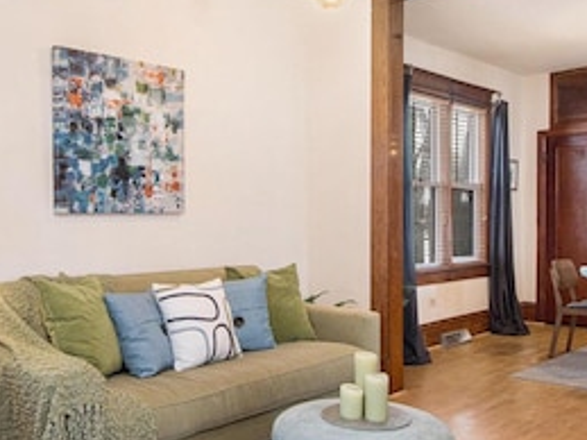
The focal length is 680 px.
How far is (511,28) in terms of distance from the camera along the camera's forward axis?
230 inches

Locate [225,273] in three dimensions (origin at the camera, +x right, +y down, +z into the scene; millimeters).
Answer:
(-412, 308, 3978)

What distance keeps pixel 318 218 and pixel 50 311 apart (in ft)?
7.52

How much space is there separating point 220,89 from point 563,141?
4609 mm

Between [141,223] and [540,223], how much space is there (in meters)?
5.12

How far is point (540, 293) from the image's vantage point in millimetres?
7573

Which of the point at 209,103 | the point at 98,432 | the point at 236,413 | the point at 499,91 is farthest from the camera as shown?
the point at 499,91

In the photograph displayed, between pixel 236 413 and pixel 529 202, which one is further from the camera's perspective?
pixel 529 202

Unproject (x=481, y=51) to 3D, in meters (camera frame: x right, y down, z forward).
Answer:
(1.75, -1.60, 6.58)

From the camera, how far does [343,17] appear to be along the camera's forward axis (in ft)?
15.4

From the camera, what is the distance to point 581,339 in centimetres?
675

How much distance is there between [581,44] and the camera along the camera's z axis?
6.38 m

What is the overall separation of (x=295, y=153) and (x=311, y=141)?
0.49 ft

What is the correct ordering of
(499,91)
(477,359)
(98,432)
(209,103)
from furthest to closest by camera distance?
(499,91) > (477,359) > (209,103) > (98,432)

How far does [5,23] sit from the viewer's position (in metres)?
3.17

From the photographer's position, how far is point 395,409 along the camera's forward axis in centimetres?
260

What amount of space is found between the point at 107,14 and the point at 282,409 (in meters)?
2.27

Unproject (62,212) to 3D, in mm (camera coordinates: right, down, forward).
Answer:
(-1200, -44, 3411)

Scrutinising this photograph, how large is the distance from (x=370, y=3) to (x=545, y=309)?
4360 mm

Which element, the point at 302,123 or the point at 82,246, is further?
the point at 302,123

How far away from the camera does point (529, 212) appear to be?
301 inches

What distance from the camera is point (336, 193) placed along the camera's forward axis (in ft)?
15.5

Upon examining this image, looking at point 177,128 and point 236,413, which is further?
point 177,128
